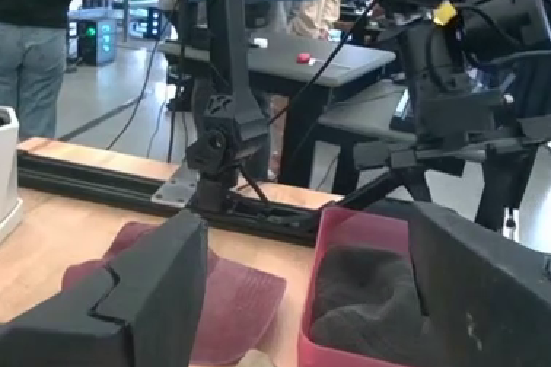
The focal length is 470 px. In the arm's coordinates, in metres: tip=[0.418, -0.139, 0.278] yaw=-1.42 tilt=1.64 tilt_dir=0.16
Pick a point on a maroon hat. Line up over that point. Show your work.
Maroon hat: at (245, 290)
Going straight down, the gripper lands: below the image
Offset right in the image ≈ 0.011 m
Offset up in the image ≈ 0.306 m
Image right, in the arm's axes = (cos(yaw), sin(yaw)) = (cos(-1.42), sin(-1.42)) = (0.150, -0.989)
Image up, in the arm's axes = (-sin(yaw), cos(yaw)) = (0.989, 0.150)
Move = offset right · image right + offset up · image up = 0.011 · (0.150, -0.989) + 0.306 · (0.989, 0.150) = (0.304, 0.035) m
Target = tip + move = (0.418, -0.139) + (0.304, 0.035) = (0.722, -0.104) m
Length of the move = √(0.304² + 0.035²) = 0.306 m
Lined up before moving (within 0.02 m)? 0.306 ≥ 0.02, so no
